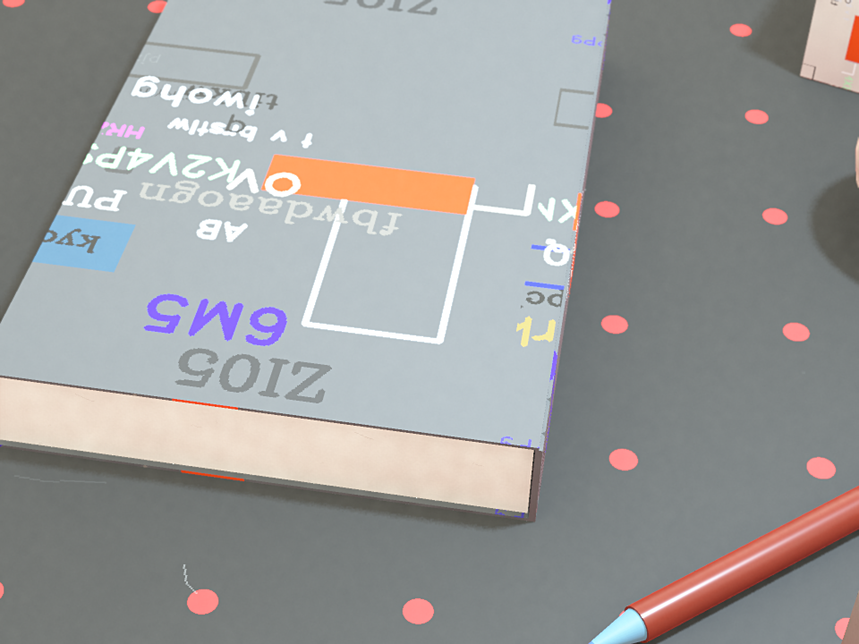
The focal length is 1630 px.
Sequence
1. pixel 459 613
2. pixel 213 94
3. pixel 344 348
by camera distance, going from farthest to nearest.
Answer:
pixel 213 94
pixel 344 348
pixel 459 613

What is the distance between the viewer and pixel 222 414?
453 mm

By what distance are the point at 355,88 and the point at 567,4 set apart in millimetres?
94

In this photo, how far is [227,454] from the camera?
464mm

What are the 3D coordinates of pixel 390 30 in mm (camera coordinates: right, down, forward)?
(-14, -104, 583)

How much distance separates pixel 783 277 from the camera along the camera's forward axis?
53.7 cm

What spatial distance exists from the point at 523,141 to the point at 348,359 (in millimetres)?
116

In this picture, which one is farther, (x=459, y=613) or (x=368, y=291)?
(x=368, y=291)

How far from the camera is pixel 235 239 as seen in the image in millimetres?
498

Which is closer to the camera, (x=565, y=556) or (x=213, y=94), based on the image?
(x=565, y=556)

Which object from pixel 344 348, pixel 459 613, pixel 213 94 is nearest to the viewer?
pixel 459 613

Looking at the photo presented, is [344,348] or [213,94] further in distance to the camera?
[213,94]

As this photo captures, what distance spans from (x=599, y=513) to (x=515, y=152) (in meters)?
0.132

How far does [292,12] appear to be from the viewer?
0.590 m

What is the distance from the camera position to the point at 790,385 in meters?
0.501

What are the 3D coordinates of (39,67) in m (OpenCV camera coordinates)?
(-0.147, -0.096, 0.615)

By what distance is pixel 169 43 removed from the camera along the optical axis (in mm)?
574

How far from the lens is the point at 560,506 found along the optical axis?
464 millimetres

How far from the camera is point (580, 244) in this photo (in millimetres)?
547

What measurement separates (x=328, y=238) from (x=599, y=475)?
11.0 centimetres

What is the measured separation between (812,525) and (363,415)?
12.7 cm

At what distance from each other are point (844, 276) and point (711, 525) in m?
0.121

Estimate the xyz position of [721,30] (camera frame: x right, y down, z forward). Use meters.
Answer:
(0.115, -0.115, 0.644)
